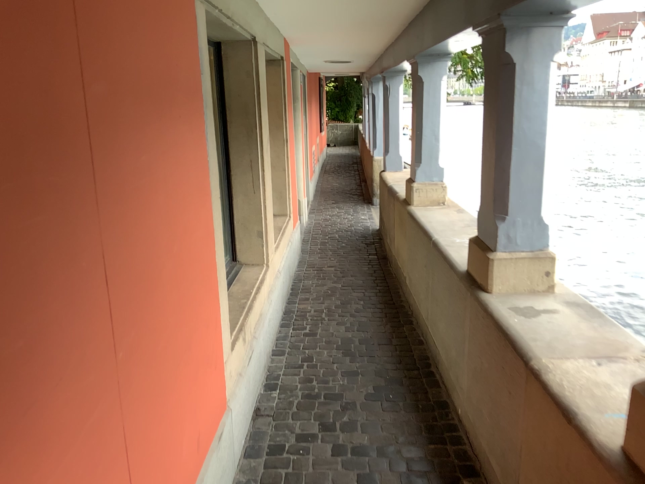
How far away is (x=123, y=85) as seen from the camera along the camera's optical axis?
1195 millimetres

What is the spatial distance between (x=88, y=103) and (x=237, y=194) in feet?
7.20

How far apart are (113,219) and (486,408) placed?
5.48 feet

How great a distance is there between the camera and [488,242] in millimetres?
2363

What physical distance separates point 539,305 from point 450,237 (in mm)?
1020

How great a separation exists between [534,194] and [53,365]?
194 centimetres

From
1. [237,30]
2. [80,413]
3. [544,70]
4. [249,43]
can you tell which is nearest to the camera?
[80,413]

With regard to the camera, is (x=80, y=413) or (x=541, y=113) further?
(x=541, y=113)

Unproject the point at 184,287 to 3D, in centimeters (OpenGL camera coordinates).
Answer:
(-41, -14, -165)

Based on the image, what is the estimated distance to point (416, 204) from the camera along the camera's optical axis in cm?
418

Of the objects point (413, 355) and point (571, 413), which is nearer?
point (571, 413)

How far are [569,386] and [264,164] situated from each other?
2416mm

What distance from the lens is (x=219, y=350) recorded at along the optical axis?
207cm

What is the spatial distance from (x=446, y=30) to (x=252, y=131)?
1259 millimetres

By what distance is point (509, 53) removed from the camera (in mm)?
2117

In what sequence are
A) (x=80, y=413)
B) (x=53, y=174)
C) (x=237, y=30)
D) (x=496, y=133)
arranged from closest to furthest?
(x=53, y=174), (x=80, y=413), (x=496, y=133), (x=237, y=30)

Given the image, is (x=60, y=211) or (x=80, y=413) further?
(x=80, y=413)

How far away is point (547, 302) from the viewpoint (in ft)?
7.06

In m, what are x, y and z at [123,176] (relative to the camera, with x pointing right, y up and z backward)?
(-0.43, 0.15, -1.19)

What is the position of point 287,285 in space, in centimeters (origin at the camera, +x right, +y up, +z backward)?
(-26, -37, -461)

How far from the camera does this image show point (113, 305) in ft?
3.73

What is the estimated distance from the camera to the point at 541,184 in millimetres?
2191

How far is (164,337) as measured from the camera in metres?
1.45
